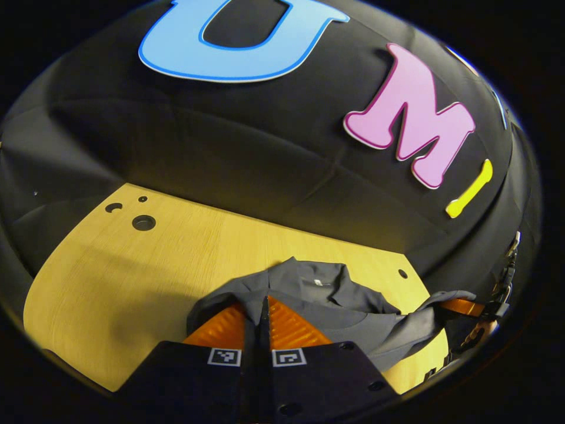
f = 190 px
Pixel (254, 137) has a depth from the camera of 30.7 centimeters.
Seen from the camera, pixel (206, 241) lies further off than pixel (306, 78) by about 14.3 centimeters.
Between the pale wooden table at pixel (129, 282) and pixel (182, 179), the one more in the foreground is the pale wooden table at pixel (129, 282).
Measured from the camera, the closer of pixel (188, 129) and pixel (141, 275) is pixel (141, 275).
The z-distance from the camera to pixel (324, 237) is 56.2 centimeters.
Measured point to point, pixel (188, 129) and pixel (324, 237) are 48.1 centimeters apart.
